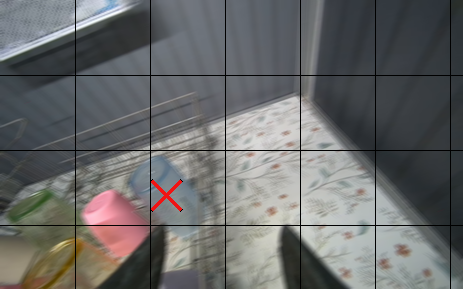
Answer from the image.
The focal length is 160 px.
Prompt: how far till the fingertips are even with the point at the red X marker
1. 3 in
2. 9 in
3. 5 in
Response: 3

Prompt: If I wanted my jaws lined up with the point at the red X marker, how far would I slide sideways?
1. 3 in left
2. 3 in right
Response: 1

